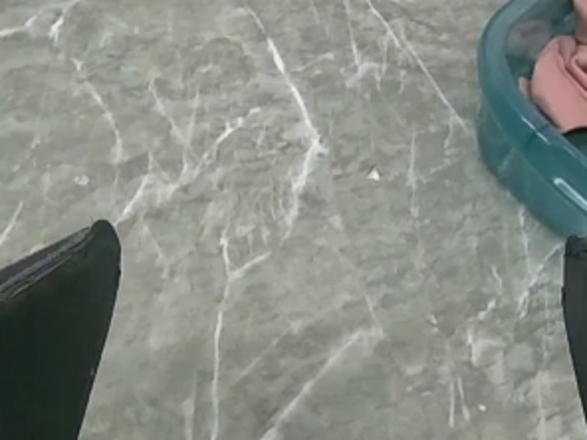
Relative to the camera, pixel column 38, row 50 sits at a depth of 49 centimeters.
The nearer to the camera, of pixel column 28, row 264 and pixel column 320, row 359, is pixel column 28, row 264.
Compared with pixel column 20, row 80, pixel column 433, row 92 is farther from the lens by 8 centimeters.
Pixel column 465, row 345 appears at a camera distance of 45 centimeters.
